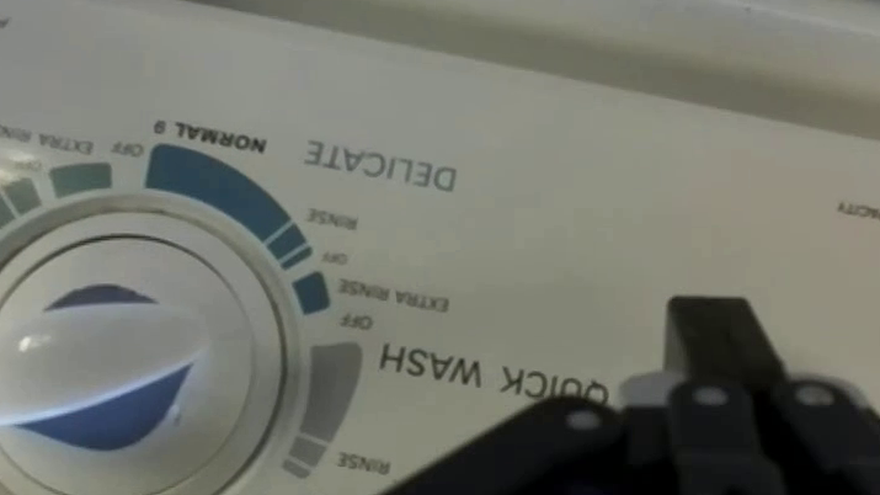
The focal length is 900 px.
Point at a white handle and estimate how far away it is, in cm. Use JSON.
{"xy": [54, 370], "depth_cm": 15.0}
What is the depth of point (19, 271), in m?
0.182
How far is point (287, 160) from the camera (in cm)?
19.1
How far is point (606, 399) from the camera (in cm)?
18.6
